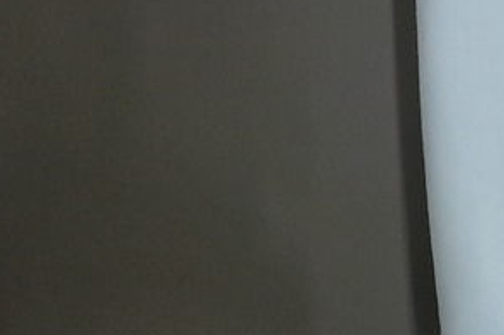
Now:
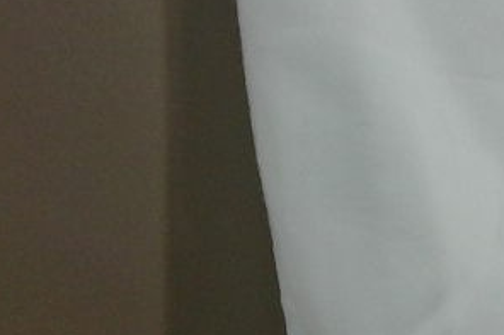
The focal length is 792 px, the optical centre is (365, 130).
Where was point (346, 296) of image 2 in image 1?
out of view
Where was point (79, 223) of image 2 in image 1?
out of view
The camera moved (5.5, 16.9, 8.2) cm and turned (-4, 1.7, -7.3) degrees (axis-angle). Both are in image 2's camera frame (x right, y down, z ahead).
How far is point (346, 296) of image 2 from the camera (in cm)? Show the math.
In image 1: out of view, so can't triangulate
Estimated depth ≈ 15.6 cm
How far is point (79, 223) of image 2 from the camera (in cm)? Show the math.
In image 1: out of view, so can't triangulate
Estimated depth ≈ 16.4 cm
